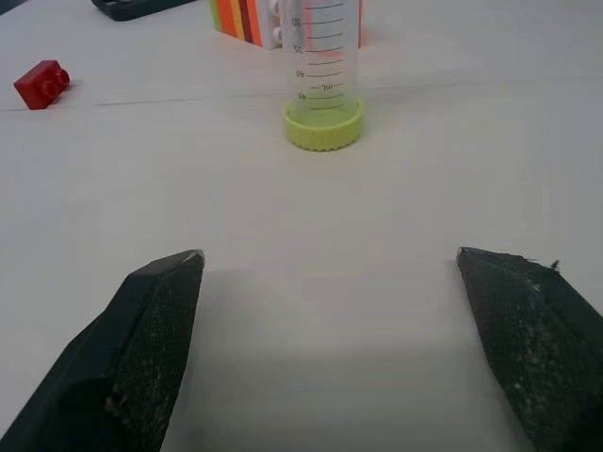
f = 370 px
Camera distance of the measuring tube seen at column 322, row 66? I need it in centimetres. 15.1 cm
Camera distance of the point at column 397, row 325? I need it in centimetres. 9.8 cm
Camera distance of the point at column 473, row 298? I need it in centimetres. 9.2 cm
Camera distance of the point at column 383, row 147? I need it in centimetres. 16.6 cm
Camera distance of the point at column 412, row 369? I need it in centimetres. 9.0 cm
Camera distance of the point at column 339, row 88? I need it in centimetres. 15.9 cm
